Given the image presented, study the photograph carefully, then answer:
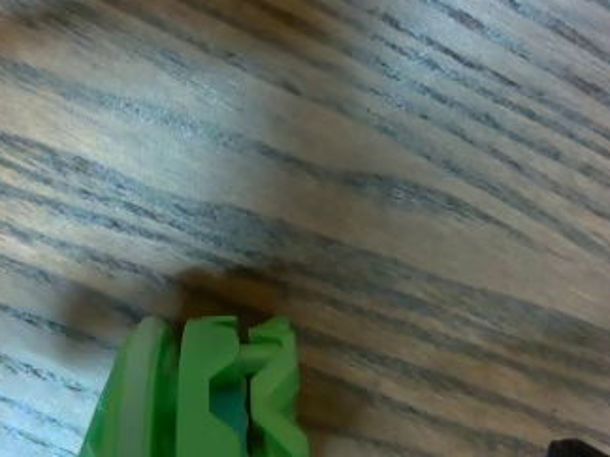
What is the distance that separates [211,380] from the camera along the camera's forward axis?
0.076 m

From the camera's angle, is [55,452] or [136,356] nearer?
[136,356]

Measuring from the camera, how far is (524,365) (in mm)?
113

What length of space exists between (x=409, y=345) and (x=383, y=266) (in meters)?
0.016

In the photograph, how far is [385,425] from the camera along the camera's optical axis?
115 millimetres

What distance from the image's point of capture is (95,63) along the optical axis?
99mm

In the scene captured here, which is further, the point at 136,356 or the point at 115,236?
the point at 115,236

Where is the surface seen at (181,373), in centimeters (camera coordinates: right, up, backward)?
(-1.6, -1.9, -7.6)

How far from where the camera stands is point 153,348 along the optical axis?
80mm

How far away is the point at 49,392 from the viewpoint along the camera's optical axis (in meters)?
0.112

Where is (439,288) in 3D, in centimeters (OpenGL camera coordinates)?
(2.3, -1.1, -10.9)

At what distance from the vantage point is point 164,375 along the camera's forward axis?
0.080 meters

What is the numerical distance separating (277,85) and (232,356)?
46 millimetres

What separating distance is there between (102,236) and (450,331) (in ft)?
0.210

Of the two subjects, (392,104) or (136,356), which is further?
(392,104)

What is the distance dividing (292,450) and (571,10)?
3.08 inches

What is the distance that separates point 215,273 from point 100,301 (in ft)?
0.072

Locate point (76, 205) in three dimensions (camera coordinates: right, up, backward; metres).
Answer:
(-0.040, 0.004, -0.104)

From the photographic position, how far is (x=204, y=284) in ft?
0.354

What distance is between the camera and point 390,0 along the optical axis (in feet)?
0.323
